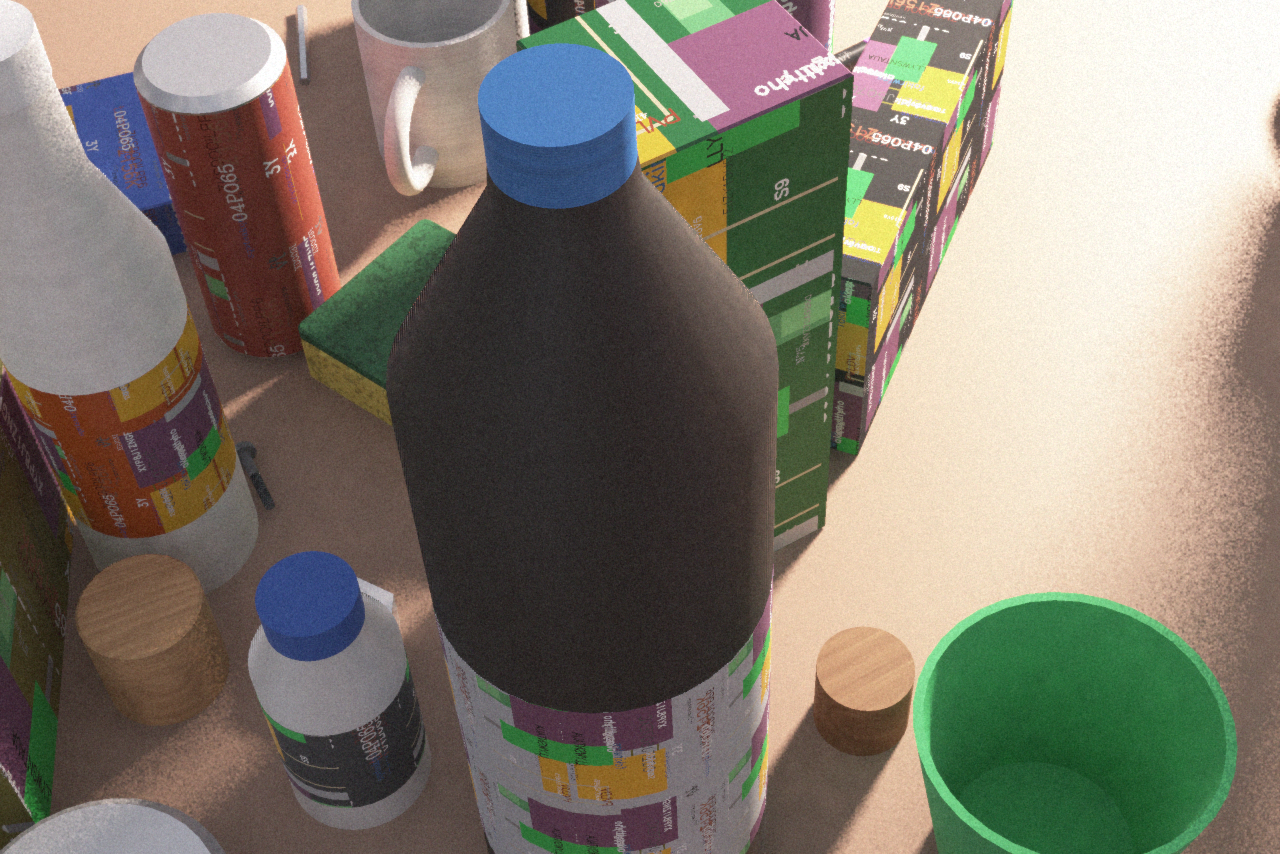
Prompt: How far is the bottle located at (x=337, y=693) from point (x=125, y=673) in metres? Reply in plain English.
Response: approx 0.097 meters

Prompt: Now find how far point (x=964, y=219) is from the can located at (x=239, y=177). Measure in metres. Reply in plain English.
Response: It comes to 0.298 meters.

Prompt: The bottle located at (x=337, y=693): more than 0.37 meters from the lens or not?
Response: Yes

